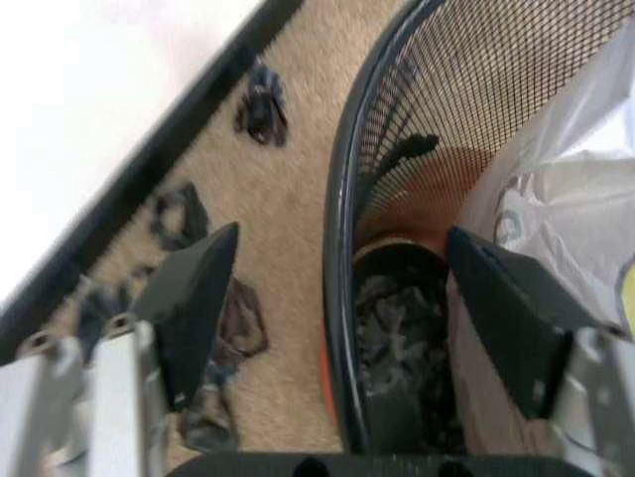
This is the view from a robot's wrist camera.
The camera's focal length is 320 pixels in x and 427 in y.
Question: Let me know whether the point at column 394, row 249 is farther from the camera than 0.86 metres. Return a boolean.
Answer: False

